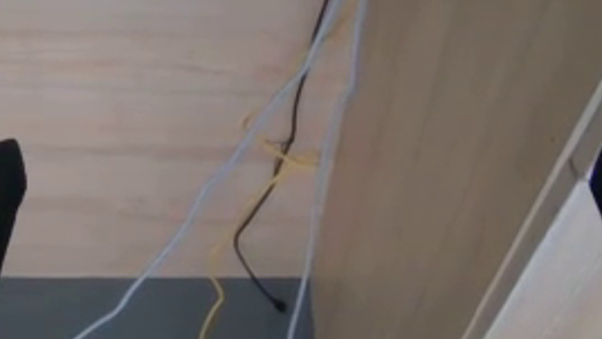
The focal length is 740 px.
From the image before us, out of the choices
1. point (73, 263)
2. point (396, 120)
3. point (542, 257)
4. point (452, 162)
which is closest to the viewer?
point (542, 257)

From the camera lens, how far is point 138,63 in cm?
95.0

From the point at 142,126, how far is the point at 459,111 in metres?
0.56

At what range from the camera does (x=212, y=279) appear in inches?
50.67

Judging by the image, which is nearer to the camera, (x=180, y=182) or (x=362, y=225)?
(x=362, y=225)

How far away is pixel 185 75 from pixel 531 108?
585mm

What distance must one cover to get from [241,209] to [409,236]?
0.50 m

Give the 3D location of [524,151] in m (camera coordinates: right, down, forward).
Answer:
(0.138, -0.011, 0.475)

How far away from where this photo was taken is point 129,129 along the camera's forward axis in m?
1.03

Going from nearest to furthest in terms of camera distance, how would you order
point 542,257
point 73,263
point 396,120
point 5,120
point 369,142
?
point 542,257, point 396,120, point 369,142, point 5,120, point 73,263

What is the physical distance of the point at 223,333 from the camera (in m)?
1.22

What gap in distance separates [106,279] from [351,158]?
55.0 centimetres

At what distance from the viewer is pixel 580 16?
16.18 inches

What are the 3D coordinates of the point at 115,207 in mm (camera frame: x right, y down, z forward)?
(-288, 60, 1142)

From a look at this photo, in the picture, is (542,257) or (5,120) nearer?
(542,257)

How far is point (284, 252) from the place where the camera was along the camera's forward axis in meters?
1.24

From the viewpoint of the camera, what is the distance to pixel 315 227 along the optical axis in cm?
119.5

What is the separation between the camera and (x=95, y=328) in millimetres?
1204

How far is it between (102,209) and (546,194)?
837 millimetres

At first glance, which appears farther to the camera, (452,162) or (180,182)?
(180,182)

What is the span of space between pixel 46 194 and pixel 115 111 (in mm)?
209

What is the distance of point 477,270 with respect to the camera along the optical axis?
0.54 metres

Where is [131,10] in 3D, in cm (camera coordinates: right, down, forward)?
(-20.5, -19.1, 89.1)
